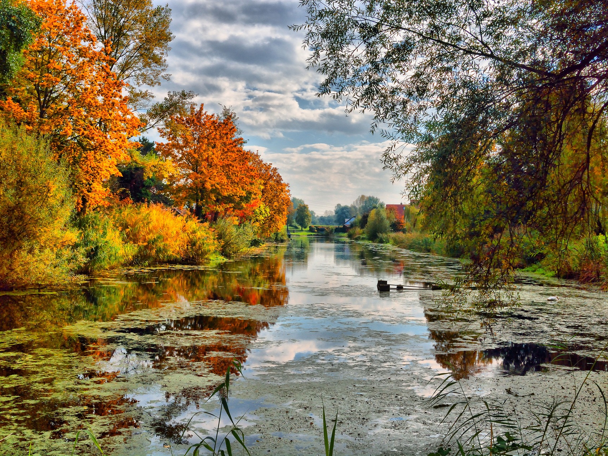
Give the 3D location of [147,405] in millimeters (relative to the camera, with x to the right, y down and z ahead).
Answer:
(-1628, 1848, 4693)

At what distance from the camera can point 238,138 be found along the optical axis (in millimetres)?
30468

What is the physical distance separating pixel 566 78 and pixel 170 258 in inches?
689

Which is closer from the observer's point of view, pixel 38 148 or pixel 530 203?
pixel 530 203

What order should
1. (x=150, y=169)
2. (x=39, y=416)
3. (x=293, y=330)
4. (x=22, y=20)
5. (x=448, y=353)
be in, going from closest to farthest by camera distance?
1. (x=39, y=416)
2. (x=448, y=353)
3. (x=293, y=330)
4. (x=22, y=20)
5. (x=150, y=169)

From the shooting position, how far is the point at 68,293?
11494mm

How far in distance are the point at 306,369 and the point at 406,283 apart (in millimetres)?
10899

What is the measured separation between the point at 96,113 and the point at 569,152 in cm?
1513

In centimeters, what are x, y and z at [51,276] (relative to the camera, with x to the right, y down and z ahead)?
(-663, 127, 1174)

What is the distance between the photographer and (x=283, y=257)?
2971 centimetres

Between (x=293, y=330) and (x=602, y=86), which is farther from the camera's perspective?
(x=293, y=330)

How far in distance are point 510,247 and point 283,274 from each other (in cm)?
1338

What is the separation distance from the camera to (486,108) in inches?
230

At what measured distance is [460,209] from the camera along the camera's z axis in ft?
20.3

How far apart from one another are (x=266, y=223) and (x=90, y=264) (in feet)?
97.6

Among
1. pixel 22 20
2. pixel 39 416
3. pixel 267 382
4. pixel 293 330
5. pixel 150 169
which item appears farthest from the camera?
pixel 150 169

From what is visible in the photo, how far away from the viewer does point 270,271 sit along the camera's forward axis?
1957 centimetres

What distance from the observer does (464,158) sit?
5922 millimetres

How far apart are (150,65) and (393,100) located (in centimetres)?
2449

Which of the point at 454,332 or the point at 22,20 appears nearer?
the point at 454,332

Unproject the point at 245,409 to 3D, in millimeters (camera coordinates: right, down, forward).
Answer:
(-612, 1899, 4733)

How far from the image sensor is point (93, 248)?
1489 cm

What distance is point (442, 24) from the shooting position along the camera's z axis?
6.49 metres
